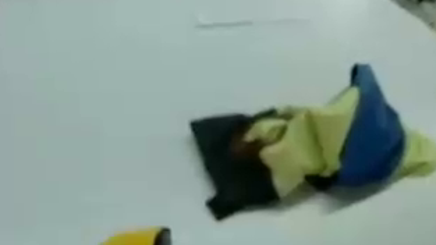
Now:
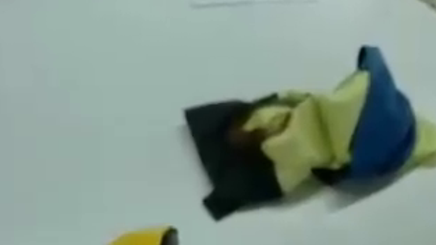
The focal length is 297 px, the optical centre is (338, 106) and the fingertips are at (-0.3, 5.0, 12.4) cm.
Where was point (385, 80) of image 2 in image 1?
[375, 95]
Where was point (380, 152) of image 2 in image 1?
[369, 161]
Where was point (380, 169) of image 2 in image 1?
[370, 176]
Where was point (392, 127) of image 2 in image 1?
[381, 138]
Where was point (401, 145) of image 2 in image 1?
[390, 155]
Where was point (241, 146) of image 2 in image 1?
[242, 155]
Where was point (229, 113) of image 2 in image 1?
[232, 125]
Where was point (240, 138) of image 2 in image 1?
[241, 148]
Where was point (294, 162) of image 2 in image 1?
[289, 169]
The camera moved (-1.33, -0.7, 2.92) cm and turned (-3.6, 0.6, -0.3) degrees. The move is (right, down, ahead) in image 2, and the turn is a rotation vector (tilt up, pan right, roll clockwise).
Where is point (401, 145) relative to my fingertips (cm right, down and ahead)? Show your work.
Same point in image 1: (390, 155)
Lens distortion: small
Corrected for the turn = (390, 155) rotated by (3.6, -0.6, 0.3) degrees = (386, 136)
Shift in x = 386 - 401 = -15 px
Pixels from centre = 386 - 338 = 48 px
Depth = (focal length × move right - pixels from centre × move ahead) / shift = (297 × (-1.33) - 48 × 2.92) / (-15) = (-395.01 - 140.16) / (-15) = -535.17 / (-15) = 35.7 cm
Right of the camera ≈ 7.8 cm
Down from the camera ≈ 4.8 cm
Offset = (right, down, depth) - fingertips = (7.8, 4.8, 35.7) - (-0.3, 5.0, 12.4) = (8.1, -0.2, 23.3) cm
Would closing now pinch that exact spot? no
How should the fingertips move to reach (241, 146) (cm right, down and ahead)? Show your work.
Same point in image 1: (242, 155)
Lens distortion: small
Corrected for the turn = (242, 155) rotated by (3.6, -0.6, 0.3) degrees = (239, 136)
Shift in y = 136 - 146 = -10 px
Pixels from centre = 136 - 106 = 30 px
Depth = (focal length × move down - pixels from centre × move ahead) / shift = (297 × (-0.7) - 30 × 2.92) / (-10) = (-207.9 - 87.6) / (-10) = -295.5 / (-10) = 29.6 cm
Right of the camera ≈ -10.1 cm
Down from the camera ≈ 4.2 cm
Offset = (right, down, depth) - fingertips = (-10.1, 4.2, 29.6) - (-0.3, 5.0, 12.4) = (-9.8, -0.8, 17.2) cm
Would closing now pinch that exact spot? no
